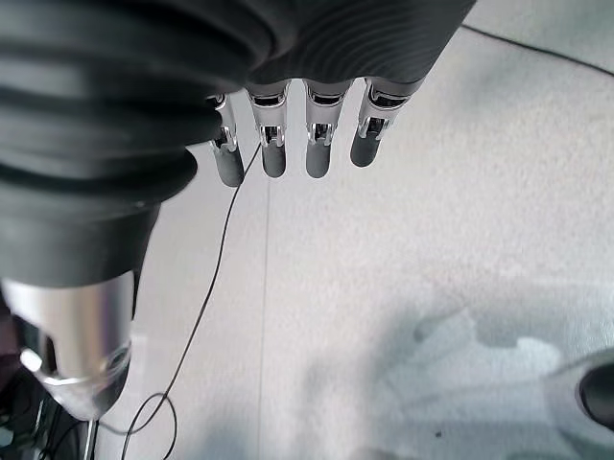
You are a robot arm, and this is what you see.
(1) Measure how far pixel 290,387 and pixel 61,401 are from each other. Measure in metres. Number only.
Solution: 0.600
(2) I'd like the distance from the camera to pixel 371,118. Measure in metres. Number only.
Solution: 0.143
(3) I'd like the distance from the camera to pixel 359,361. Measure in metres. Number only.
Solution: 0.553
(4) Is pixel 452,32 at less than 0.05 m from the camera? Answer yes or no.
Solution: No.
